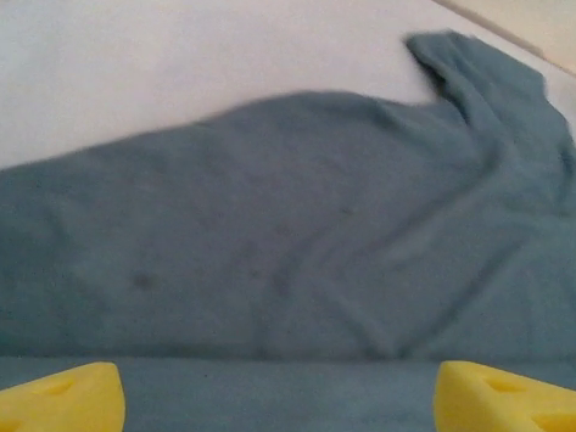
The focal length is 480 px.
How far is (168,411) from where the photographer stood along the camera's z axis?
0.775 ft

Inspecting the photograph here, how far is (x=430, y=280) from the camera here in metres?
0.365

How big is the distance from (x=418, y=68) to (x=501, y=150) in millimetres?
117

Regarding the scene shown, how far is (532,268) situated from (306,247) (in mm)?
239

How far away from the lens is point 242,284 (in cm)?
28.6

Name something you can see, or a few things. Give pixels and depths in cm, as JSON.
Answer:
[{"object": "t-shirt", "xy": [307, 234], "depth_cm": 32.5}]

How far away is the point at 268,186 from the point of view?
32.5 cm

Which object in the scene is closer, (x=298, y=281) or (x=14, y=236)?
(x=14, y=236)

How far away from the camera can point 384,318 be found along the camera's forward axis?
32.8cm

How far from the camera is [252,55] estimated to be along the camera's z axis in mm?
370

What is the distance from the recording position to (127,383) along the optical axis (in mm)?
231

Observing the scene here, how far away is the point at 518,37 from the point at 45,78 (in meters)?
0.557

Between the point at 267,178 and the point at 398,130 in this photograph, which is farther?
the point at 398,130

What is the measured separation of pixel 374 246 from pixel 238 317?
0.406ft

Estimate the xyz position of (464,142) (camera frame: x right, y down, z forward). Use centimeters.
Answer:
(16.8, -7.0, 46.1)

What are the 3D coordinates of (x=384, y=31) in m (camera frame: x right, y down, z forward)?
(0.095, -0.183, 0.473)

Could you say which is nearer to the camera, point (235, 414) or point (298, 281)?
point (235, 414)

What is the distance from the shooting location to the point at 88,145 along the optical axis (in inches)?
10.76
